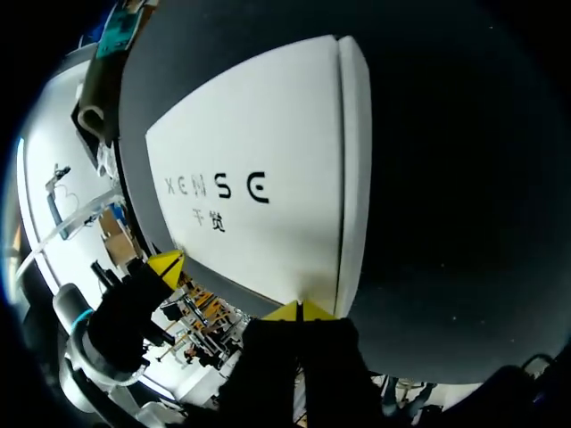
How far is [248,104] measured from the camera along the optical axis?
0.071 metres

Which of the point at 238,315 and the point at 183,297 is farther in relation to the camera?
the point at 238,315

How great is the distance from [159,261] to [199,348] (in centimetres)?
289.7

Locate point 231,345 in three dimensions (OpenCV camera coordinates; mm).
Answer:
(-1510, 2696, 3473)

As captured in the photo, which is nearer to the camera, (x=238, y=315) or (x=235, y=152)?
(x=235, y=152)

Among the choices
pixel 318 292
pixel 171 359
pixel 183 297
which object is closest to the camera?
pixel 318 292

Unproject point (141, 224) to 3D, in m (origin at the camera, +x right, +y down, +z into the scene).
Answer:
(-0.588, -0.013, 0.523)

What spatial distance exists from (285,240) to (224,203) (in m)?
0.044

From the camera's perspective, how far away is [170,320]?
4.504 ft

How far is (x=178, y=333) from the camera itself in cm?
249.3

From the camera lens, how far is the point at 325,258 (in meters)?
0.087

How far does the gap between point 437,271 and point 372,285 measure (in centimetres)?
4.7

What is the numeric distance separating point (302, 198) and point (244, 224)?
0.040m

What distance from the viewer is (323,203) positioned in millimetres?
78

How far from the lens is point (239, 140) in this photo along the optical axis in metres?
0.082

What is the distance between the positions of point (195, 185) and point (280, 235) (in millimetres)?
73

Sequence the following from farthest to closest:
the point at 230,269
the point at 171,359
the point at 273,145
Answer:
the point at 171,359 → the point at 230,269 → the point at 273,145

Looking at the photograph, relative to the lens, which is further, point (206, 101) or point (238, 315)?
point (238, 315)

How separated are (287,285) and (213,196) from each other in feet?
0.235

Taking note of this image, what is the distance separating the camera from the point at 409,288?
10.4 cm

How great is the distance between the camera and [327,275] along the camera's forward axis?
0.300 feet

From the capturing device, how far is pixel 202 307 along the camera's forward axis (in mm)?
1532

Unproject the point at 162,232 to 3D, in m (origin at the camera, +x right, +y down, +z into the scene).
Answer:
(-0.305, 0.010, 0.344)
